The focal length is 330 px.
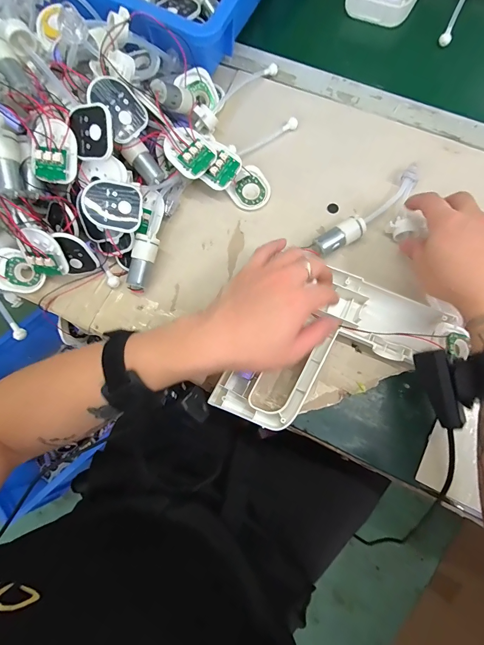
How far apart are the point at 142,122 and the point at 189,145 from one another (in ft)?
0.178

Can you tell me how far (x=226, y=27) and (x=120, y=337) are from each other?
0.407m

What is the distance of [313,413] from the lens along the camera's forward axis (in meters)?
0.354

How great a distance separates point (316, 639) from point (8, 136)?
1.255 metres

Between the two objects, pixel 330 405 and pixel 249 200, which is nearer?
pixel 330 405

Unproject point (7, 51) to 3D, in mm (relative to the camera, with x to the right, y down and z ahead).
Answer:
(-236, -273, 335)

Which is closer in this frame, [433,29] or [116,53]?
[116,53]

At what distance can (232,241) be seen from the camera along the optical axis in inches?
15.93

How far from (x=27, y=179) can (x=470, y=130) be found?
53.7 cm

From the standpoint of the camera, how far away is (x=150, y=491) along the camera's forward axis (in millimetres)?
405

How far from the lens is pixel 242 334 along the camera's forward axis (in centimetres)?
25.0

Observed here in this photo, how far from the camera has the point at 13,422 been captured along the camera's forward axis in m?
0.279

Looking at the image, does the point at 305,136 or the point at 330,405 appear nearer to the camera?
the point at 330,405

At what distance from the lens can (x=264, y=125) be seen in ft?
1.456

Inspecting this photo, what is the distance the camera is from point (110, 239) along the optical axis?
0.377 meters

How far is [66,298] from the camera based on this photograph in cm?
40.0

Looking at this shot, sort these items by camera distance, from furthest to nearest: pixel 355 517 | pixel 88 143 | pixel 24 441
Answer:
pixel 355 517
pixel 88 143
pixel 24 441

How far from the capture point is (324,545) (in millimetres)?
474

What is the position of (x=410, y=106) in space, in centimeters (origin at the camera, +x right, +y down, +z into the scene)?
(22.4, -28.8, 44.3)

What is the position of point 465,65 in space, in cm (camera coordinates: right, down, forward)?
(31.3, -36.0, 46.6)

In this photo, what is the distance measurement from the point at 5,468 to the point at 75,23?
0.393 metres

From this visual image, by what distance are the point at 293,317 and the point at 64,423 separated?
216 millimetres

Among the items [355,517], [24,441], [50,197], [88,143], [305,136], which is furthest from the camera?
[355,517]
